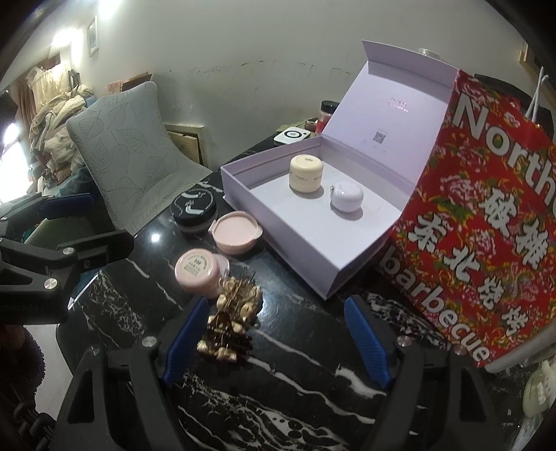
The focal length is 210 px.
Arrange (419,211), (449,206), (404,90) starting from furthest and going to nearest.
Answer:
(404,90), (419,211), (449,206)

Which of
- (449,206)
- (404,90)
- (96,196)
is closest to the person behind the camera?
(449,206)

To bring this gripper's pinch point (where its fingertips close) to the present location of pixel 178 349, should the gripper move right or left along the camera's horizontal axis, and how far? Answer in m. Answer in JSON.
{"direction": "left", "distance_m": 0.040}

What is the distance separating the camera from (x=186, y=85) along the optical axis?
2.224 feet

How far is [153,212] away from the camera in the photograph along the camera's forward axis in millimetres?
696

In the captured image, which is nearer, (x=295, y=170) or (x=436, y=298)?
(x=436, y=298)

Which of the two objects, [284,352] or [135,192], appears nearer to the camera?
[284,352]

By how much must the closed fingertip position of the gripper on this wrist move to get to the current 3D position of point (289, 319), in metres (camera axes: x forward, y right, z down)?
(0.083, 0.013, 0.046)

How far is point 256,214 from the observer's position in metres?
0.266

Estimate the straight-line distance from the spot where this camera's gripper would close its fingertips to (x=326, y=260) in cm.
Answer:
7.9

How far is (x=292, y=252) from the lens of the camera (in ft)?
0.771

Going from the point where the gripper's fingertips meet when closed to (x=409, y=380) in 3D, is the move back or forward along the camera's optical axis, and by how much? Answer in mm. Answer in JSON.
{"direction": "back", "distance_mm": 80}

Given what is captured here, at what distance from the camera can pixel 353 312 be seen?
100 millimetres

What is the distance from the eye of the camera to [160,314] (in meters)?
0.206

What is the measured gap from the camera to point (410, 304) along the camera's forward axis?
0.219 meters

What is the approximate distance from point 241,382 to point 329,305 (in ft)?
0.405

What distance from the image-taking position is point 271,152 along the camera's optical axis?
0.332 meters

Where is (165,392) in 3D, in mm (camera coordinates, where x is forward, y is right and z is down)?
(49, -36, 49)

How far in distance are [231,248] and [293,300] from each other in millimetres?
94

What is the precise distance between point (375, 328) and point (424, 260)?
162mm

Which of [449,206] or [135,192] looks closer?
[449,206]

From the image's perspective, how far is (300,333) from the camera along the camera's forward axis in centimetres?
20.2

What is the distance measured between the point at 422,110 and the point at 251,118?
57.3cm

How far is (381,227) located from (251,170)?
22.3 centimetres

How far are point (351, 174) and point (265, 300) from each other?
28.6 cm

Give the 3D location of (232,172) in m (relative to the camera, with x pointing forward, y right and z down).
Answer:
(0.307, -0.066, -0.103)

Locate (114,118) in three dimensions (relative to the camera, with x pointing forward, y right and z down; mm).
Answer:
(540, -622, -473)
